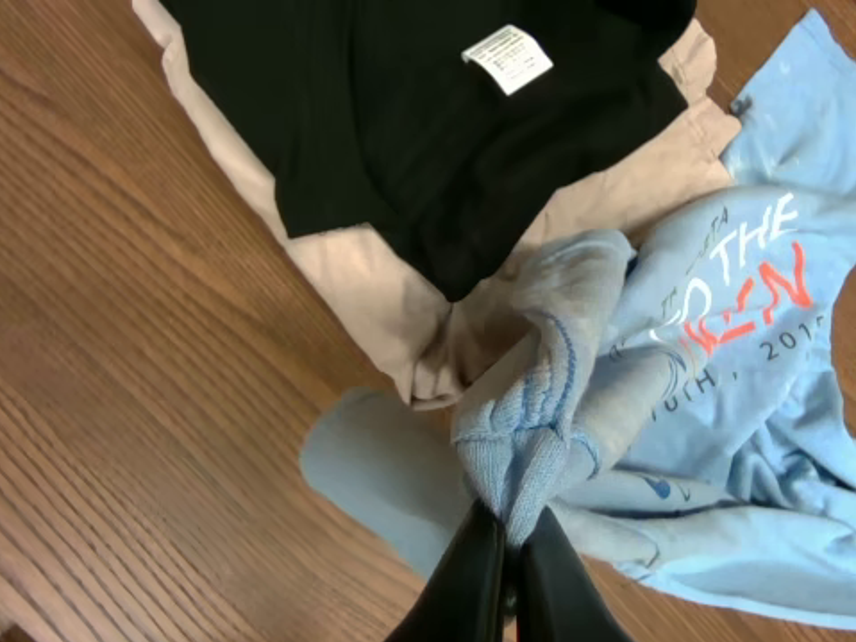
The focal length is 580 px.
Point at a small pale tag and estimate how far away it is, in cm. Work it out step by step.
Position in the image: (510, 56)
Edge pixels: (490, 36), (523, 85)
Span in pixels = √((523 − 490)² + (85 − 36)²) = 59 px
Actual span ≈ 3.7 cm
Depth = focal length × actual span ÷ span in pixels = 580 × 3.7 ÷ 59 = 36.4 cm
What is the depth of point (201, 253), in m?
0.34
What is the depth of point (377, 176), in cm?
30.2
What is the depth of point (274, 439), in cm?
34.2
